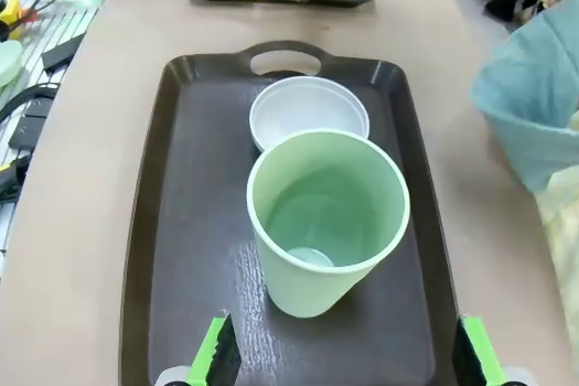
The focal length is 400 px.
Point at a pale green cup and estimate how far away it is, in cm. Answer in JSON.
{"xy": [326, 193], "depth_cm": 28.3}
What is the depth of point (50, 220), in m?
0.34
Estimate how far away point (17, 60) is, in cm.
55.4
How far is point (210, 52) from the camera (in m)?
0.47
